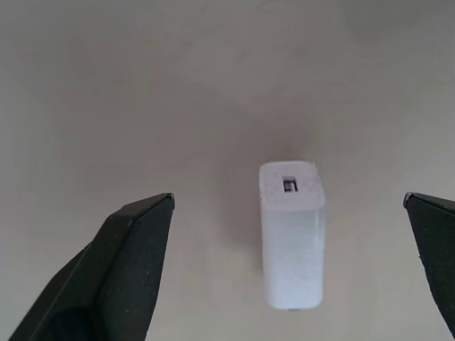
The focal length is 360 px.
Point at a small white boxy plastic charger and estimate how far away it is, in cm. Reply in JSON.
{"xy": [291, 236], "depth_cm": 11.8}
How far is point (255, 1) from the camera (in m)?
0.12
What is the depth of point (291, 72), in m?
0.13
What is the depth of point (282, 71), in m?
0.13
